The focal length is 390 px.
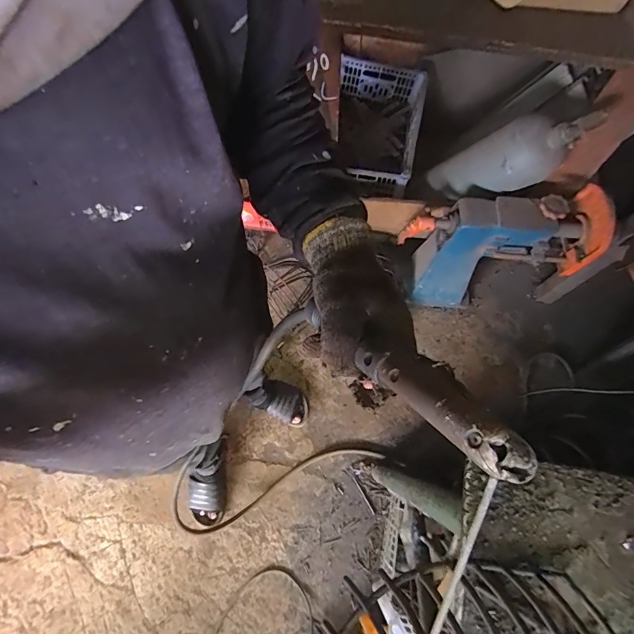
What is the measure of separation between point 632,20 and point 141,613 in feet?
5.576

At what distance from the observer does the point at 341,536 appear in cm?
109.9

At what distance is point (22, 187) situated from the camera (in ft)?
0.537

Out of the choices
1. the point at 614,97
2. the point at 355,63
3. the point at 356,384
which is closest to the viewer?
the point at 356,384

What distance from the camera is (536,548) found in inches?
12.12

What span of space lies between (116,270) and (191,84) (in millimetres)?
107

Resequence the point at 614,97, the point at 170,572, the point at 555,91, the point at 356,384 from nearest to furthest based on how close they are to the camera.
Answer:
the point at 356,384 < the point at 614,97 < the point at 555,91 < the point at 170,572

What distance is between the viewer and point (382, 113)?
4.358 ft

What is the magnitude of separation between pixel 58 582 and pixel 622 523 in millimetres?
1350

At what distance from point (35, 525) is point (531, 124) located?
166.5 cm

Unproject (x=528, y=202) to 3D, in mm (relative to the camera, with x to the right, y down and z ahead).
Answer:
(506, -273, 927)

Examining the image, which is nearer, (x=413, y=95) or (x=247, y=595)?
(x=247, y=595)

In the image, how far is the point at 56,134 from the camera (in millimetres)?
158

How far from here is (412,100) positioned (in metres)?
1.331

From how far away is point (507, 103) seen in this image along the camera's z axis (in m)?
1.156

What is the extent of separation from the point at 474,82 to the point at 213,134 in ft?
4.563

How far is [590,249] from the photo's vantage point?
0.938m

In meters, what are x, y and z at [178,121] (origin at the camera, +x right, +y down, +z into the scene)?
(-0.068, -0.096, 0.190)

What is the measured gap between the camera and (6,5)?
4.33 inches

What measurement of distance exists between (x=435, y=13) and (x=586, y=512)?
886mm

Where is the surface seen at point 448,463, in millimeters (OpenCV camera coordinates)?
(364, 404, 1071)

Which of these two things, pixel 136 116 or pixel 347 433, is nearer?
pixel 136 116
